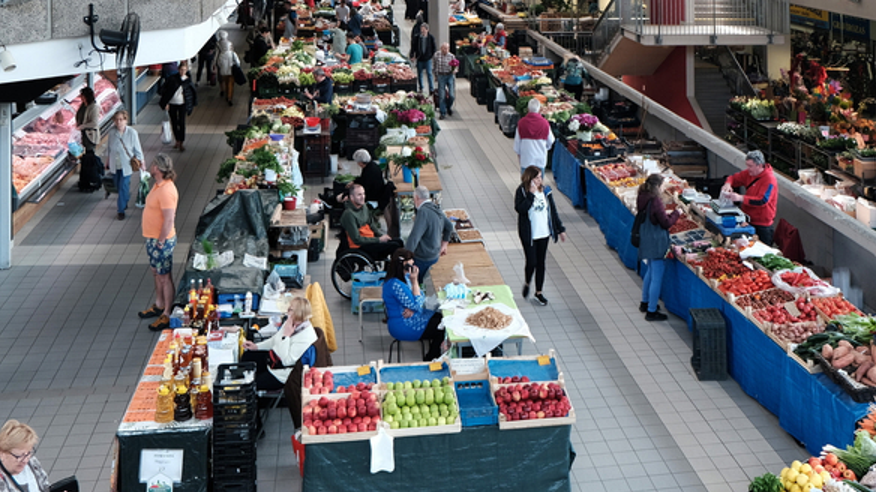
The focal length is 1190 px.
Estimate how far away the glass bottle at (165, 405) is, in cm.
869.5
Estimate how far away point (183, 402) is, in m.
8.656
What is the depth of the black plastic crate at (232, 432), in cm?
858.6
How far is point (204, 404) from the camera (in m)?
8.758
